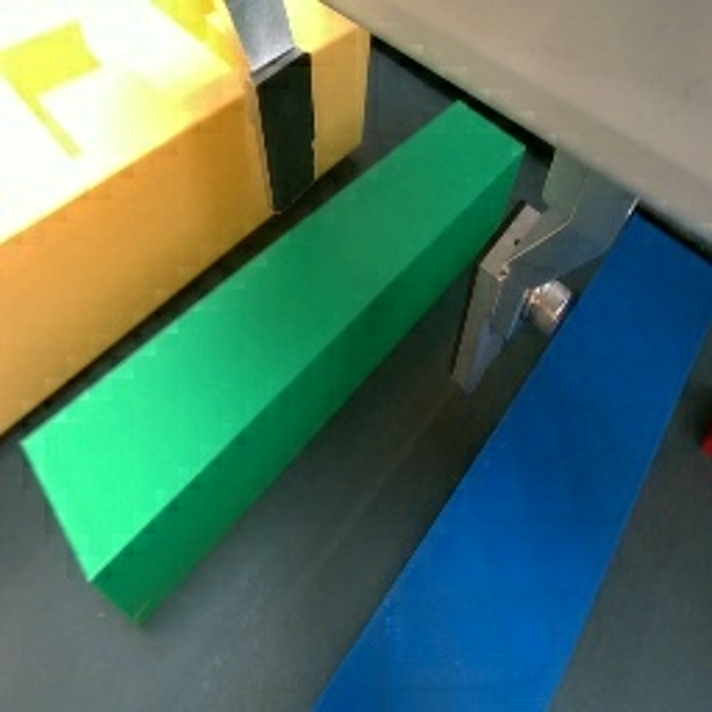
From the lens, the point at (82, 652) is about 12.2 cm away.
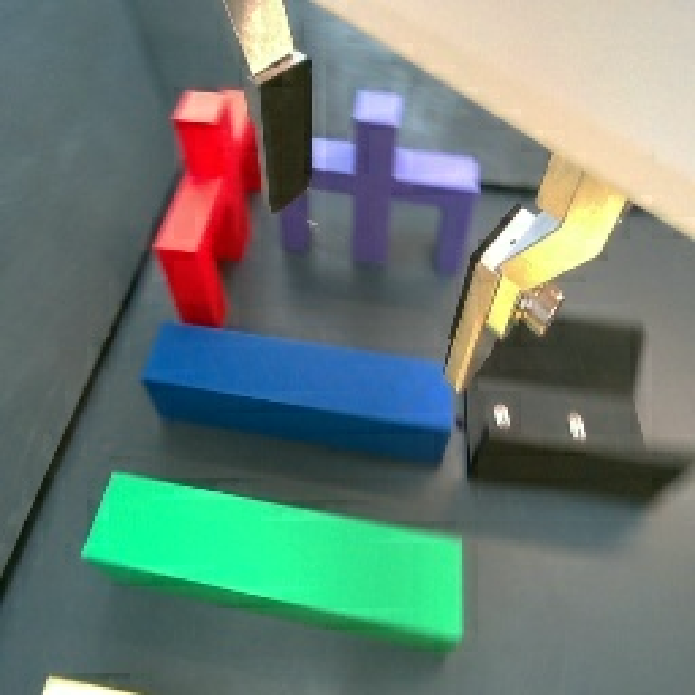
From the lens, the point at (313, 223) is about 39.4 cm away.
